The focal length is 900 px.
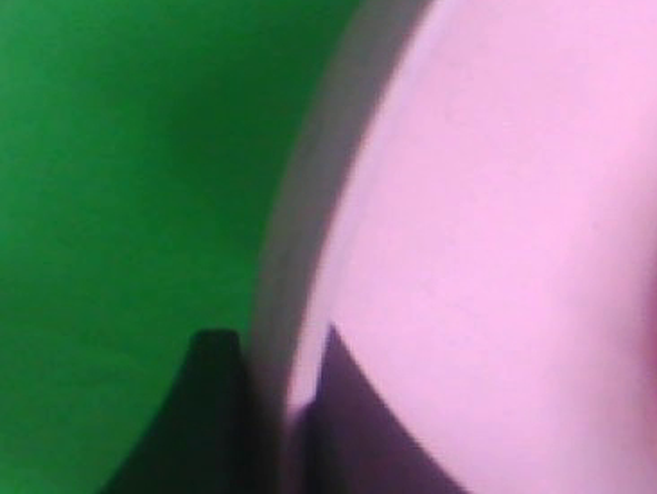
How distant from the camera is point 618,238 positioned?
0.15m

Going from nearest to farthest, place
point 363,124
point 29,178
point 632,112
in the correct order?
point 363,124 < point 632,112 < point 29,178

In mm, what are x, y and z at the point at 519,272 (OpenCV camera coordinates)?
(28, 3, 137)

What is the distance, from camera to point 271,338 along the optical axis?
0.10 m

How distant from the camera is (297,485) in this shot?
0.09 metres

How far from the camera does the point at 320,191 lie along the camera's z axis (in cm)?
9.4

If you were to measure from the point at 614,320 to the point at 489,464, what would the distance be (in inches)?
1.23

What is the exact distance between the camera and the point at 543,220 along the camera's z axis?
0.14m

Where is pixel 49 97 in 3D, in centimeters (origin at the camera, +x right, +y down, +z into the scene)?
(-5.9, -3.1, 18.4)

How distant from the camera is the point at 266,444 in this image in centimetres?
9.6

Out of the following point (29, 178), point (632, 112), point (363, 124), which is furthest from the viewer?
point (29, 178)

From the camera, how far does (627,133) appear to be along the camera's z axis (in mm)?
140

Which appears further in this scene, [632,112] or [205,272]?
[205,272]

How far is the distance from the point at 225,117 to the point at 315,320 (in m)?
0.13

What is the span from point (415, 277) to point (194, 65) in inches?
4.02

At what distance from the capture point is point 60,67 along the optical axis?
183 millimetres

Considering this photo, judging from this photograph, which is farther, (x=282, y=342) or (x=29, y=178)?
(x=29, y=178)

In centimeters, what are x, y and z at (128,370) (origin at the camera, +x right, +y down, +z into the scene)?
(-5.2, 3.2, 23.4)

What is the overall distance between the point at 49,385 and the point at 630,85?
151 mm

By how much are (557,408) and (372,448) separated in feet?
0.21

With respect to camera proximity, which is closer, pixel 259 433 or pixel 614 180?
pixel 259 433

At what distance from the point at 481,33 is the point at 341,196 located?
3.9 centimetres

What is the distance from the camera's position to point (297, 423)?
9.4 cm
